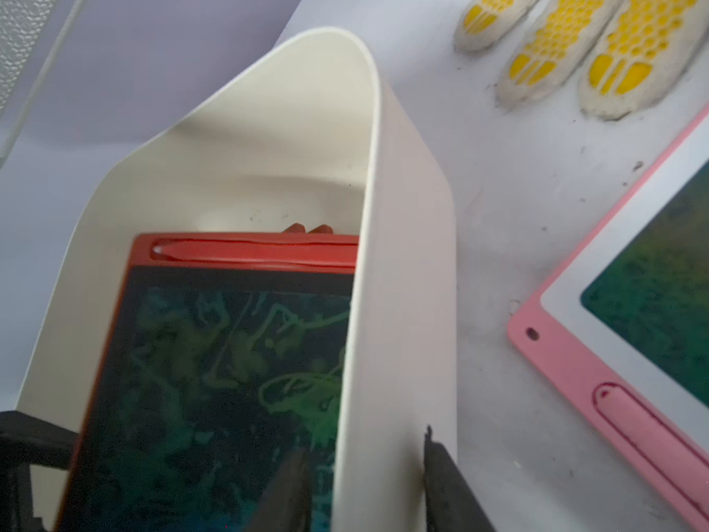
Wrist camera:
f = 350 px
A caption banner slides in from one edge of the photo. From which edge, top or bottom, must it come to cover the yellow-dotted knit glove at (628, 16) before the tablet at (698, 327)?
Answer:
top
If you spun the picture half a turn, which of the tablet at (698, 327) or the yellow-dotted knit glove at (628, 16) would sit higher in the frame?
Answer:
the tablet
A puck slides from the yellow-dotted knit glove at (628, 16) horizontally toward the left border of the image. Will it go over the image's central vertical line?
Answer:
yes
